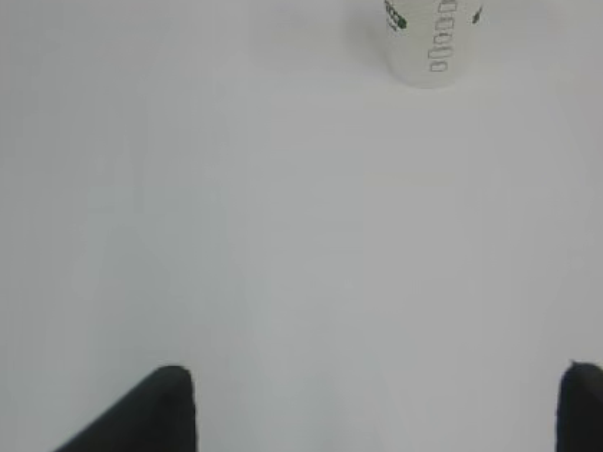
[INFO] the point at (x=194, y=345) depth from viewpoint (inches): 15.7
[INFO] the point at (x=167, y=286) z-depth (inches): 16.7
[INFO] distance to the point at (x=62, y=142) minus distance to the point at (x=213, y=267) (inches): 2.9
